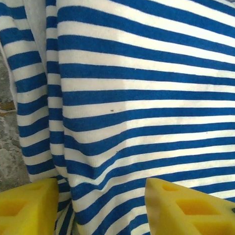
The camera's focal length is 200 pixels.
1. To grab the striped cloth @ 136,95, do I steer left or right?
right
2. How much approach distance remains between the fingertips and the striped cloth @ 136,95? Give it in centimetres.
1.2
